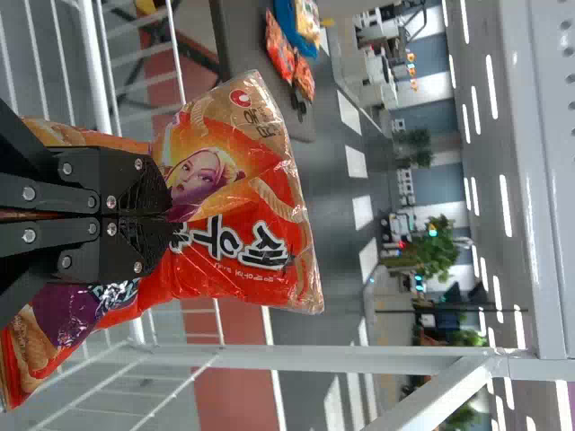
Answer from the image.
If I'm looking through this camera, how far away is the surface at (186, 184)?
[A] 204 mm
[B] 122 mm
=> [A] 204 mm
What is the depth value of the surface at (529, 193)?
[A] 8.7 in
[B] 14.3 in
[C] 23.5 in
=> [A] 8.7 in
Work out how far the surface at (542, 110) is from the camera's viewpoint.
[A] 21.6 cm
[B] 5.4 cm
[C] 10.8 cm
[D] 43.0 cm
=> [A] 21.6 cm
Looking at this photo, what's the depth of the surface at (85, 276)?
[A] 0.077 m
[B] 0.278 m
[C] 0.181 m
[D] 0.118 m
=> [D] 0.118 m
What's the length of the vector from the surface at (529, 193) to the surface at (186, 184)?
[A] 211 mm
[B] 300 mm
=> [A] 211 mm
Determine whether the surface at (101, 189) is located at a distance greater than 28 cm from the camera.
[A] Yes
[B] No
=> [B] No
